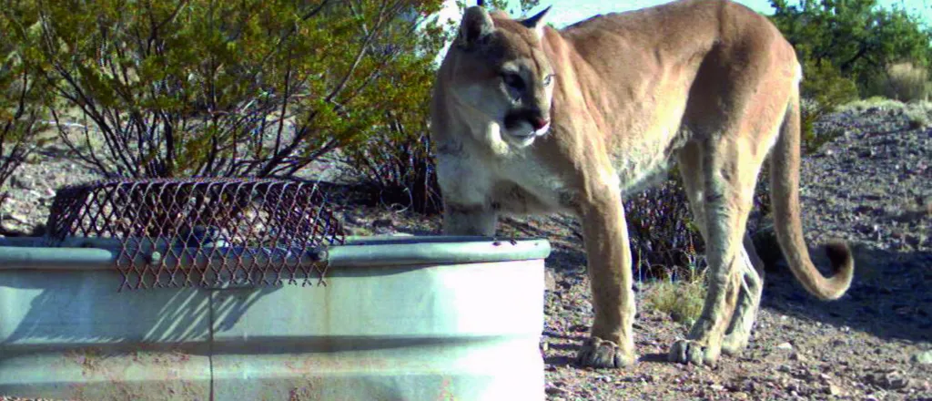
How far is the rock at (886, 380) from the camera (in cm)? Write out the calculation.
Edge pixels: (864, 380), (909, 379)
Physical size: about 21.3 cm
Apparent size = sqrt((909 - 864)^2 + (380 - 379)^2) = 45 px
Focal length: about 1230 px
Depth = focal length * physical size / apparent size = 1230 * 21.3 / 45 = 582.2 cm
